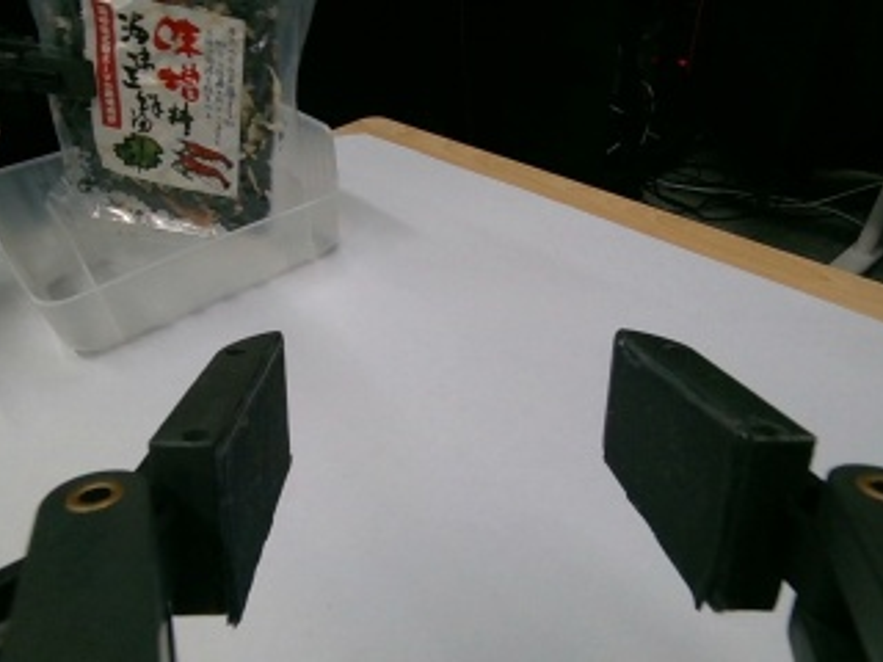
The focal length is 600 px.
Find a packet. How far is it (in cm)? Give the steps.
Pixel: (172, 144)
Endpoints: (53, 117), (293, 117)
Size in the image = 293 − 53 = 240 px
True size ≈ 16.3 cm
Distance = focal length × true size / size in the image = 600 × 16.3 / 240 = 40.8 cm
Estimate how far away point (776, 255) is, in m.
0.437
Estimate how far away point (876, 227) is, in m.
1.439
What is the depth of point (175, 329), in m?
0.413
